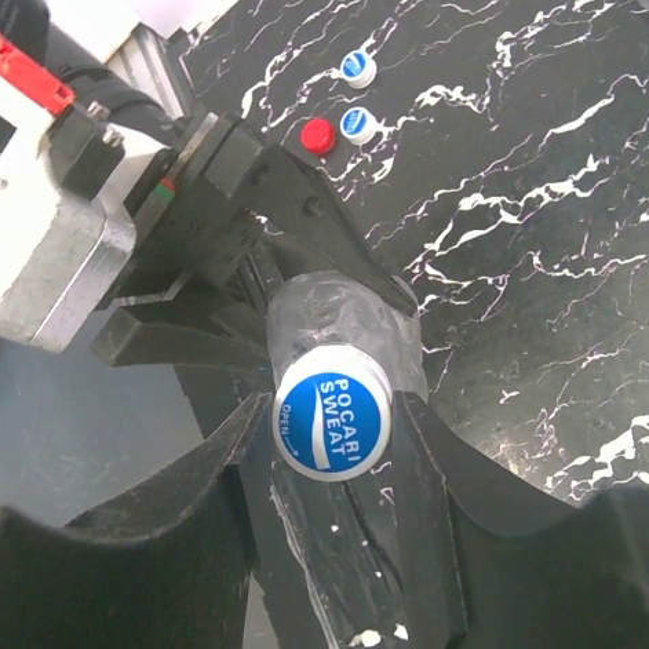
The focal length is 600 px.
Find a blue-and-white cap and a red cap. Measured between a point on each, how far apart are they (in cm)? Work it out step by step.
Blue-and-white cap: pixel (331, 412), depth ≈ 14.1 cm
Red cap: pixel (317, 135), depth ≈ 56.0 cm
Gap in the image plane ≈ 19.9 cm
Depth gap = 56.0 - 14.1 = 41.9 cm
Total distance = √(gap in the image plane² + depth gap²) = √(19.9² + 41.9²) = 46.4 cm
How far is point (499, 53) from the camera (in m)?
0.497
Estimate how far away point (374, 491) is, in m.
0.505
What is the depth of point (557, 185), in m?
0.462
